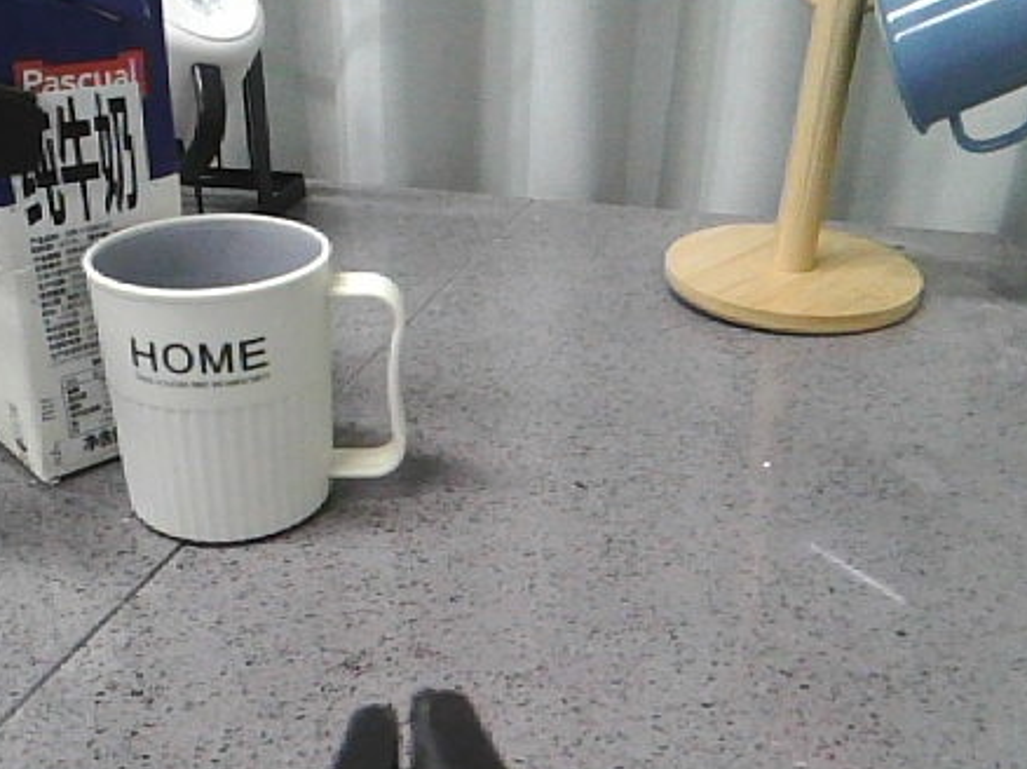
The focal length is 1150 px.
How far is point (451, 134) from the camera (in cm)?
80.6
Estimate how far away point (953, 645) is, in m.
0.351
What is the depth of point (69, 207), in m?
0.406
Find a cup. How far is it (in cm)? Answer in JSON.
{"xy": [214, 303], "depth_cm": 35.6}
